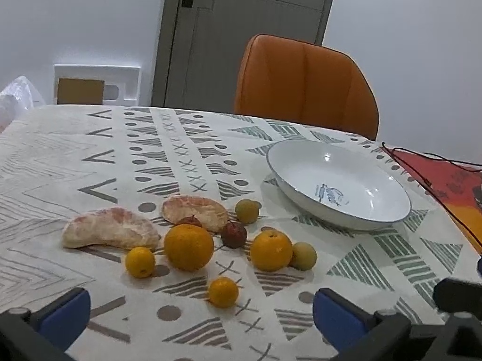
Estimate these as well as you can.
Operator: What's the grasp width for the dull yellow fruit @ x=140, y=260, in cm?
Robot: Just about 2.5 cm.
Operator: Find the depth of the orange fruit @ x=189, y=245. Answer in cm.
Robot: Depth: 29.0 cm.
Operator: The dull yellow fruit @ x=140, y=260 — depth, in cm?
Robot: Close to 27.9 cm.
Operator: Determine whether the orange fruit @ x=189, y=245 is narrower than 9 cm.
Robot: yes
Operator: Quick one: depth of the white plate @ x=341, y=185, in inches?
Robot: Maybe 19.0 in.
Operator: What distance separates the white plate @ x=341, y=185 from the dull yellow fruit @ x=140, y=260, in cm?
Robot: Just about 33.3 cm.
